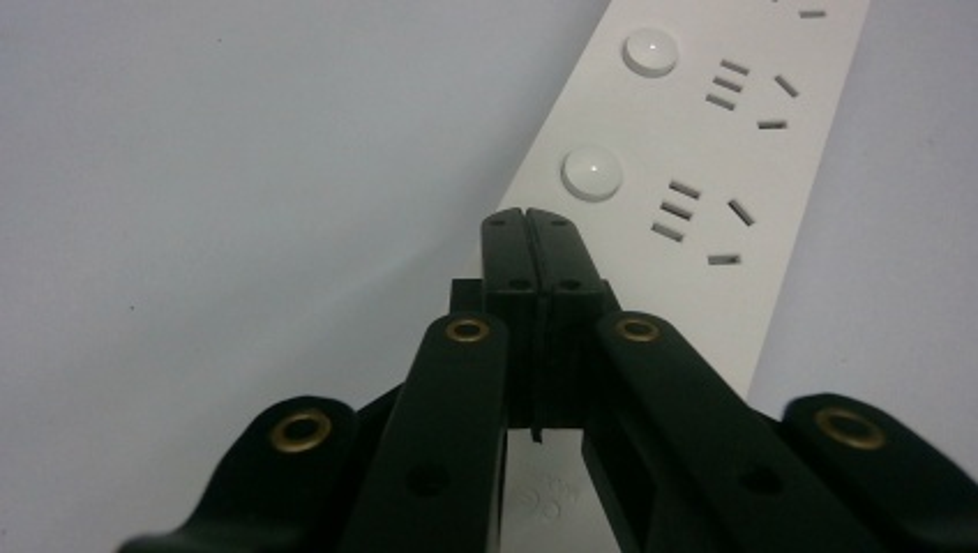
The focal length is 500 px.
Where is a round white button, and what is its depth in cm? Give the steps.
Pixel: (649, 51)
Edges: (623, 52), (676, 52)
Size in the image = 676 − 623 = 53 px
Real size ≈ 1.5 cm
Distance = focal length × real size / size in the image = 500 × 1.5 / 53 = 14.2 cm
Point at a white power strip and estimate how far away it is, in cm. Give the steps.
Pixel: (674, 155)
Edges: (548, 117), (806, 198)
Size in the image = √((806 − 548)² + (198 − 117)²) = 270 px
Real size ≈ 6.8 cm
Distance = focal length × real size / size in the image = 500 × 6.8 / 270 = 12.6 cm
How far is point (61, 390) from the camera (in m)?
0.14
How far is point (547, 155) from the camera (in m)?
0.13
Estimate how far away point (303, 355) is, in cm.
13.8
